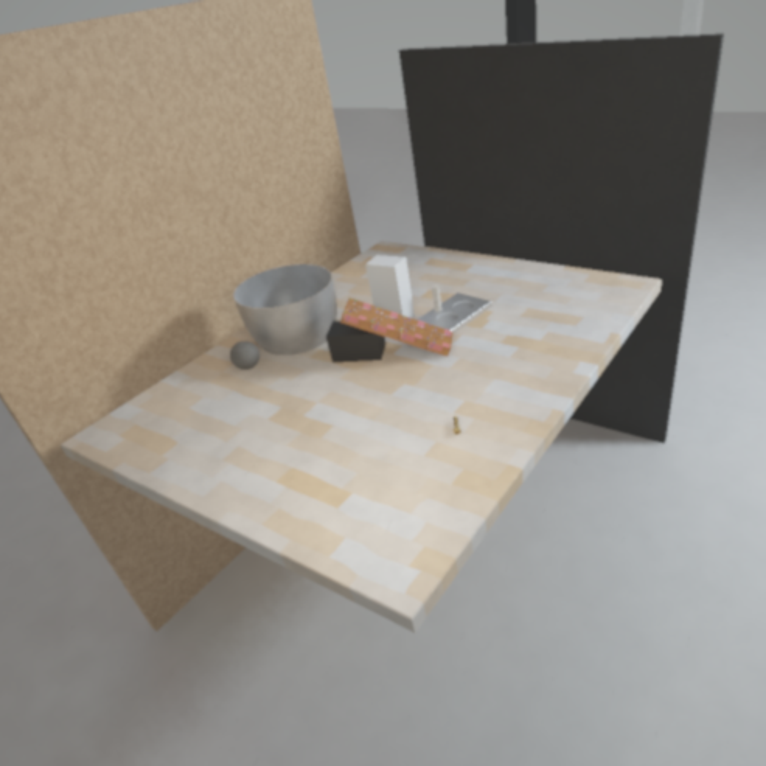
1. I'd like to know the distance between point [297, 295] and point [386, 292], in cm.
23 centimeters.
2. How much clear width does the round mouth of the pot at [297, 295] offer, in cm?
20 centimeters.
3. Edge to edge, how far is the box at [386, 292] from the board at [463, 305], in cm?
2 centimeters.
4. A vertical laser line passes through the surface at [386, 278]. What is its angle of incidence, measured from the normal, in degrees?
90 degrees.
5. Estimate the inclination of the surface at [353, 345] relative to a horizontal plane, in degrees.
90 degrees.
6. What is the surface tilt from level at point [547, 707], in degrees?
0 degrees.
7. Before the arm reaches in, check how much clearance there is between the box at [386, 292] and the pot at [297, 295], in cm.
7 centimeters.
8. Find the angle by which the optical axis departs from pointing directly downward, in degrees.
57 degrees.
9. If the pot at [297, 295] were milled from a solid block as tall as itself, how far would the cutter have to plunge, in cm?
11 centimeters.
